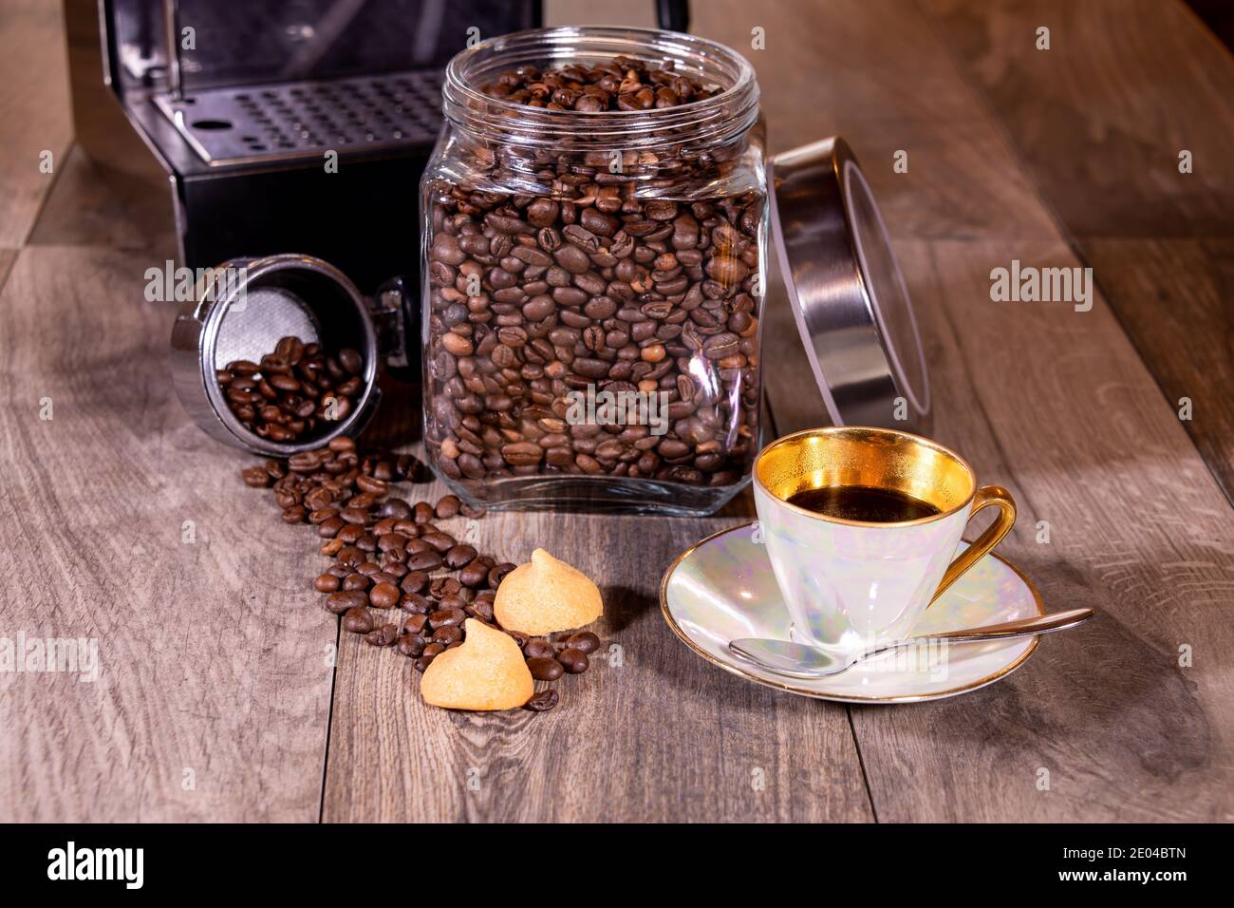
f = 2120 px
In camera coordinates, the saucer at <893, 676> has a depth of 63.8 cm.
The maximum extent of the metal jar lid at <848, 291> is roughly 10.3 cm.
From one end to the other, the saucer at <893, 676> is roughly 11.8 cm.
The estimate for the length of the metal spoon at <839, 664> is 10.9 cm.
The z-distance from the camera to the metal spoon at <839, 664> is 64.4 cm.
The real width of the glass jar at <595, 283> is roughly 11.3 cm.
From one end to the other, the glass jar at <595, 283> is roughly 16.1 cm.
